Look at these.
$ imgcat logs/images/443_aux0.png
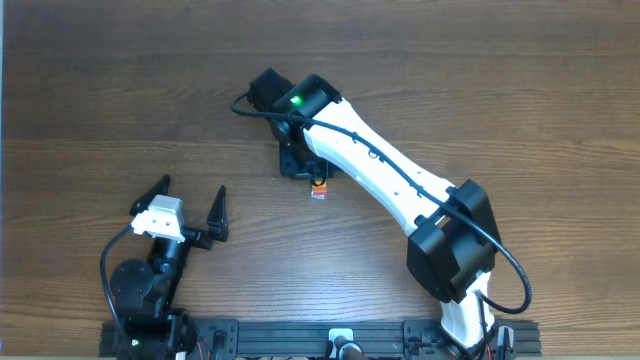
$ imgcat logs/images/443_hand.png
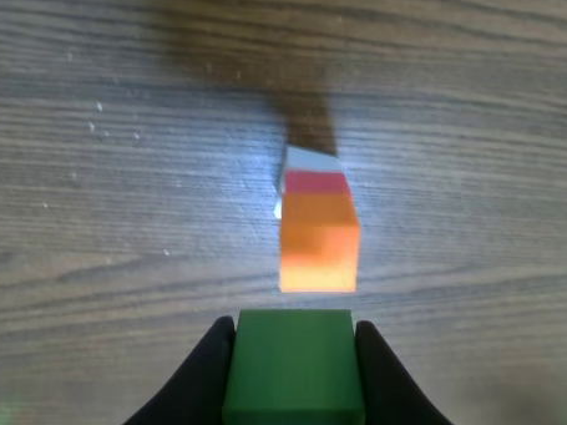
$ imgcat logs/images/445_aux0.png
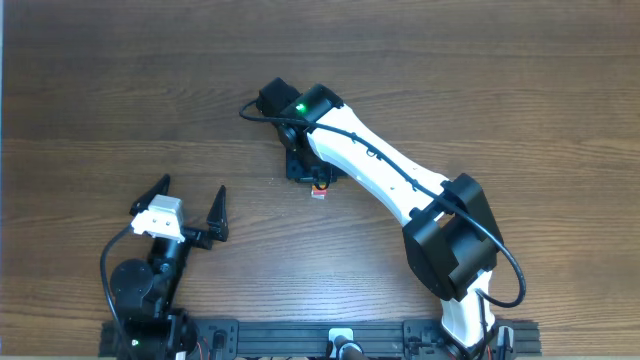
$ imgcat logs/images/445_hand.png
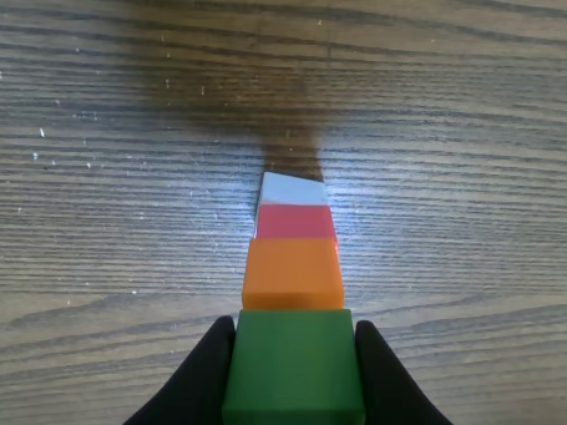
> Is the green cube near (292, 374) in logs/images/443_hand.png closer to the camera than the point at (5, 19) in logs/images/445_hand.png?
yes
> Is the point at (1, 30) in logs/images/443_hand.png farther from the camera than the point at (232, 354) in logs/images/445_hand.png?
yes
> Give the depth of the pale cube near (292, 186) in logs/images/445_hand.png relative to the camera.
16.4 centimetres
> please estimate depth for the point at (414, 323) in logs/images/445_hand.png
20.7 centimetres
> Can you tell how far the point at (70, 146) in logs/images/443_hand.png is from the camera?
19.6 centimetres
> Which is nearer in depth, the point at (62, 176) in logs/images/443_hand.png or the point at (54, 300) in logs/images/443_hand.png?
the point at (62, 176) in logs/images/443_hand.png
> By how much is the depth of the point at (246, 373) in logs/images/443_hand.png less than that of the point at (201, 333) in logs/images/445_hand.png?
13.1 centimetres
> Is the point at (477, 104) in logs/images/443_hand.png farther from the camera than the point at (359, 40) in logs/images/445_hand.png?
yes
